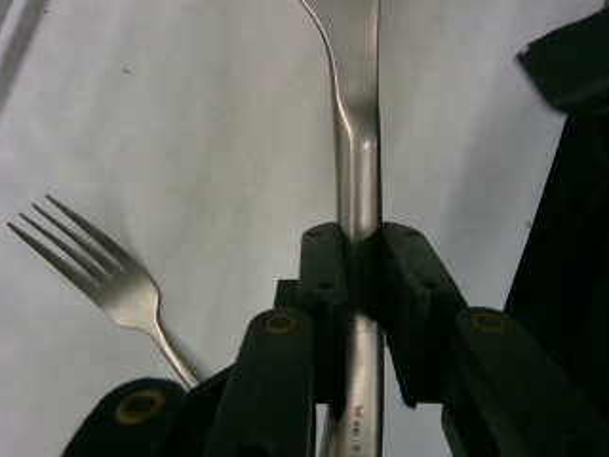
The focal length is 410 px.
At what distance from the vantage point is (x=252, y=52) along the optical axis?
18.6 centimetres

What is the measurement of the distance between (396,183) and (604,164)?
0.147 m

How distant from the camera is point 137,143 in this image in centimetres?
18.0

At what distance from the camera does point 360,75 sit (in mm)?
85

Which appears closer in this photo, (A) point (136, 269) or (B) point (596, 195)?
(A) point (136, 269)

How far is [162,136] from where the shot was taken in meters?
0.181

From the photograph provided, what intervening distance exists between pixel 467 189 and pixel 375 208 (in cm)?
12.3

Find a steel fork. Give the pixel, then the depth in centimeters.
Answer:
(103, 277), 17.7 centimeters

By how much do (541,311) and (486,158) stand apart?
114mm

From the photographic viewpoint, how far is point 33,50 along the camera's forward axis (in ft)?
0.581

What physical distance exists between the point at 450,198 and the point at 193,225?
0.389 ft

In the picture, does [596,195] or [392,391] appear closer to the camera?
[392,391]

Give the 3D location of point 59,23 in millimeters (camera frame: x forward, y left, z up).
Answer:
(178, 103, 86)

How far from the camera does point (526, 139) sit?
0.197m

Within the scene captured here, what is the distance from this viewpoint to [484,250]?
0.194m

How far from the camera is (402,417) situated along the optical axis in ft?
0.621

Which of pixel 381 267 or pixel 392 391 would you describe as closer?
pixel 381 267

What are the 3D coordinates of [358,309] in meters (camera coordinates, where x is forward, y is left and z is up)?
(0.087, -0.012, -0.017)
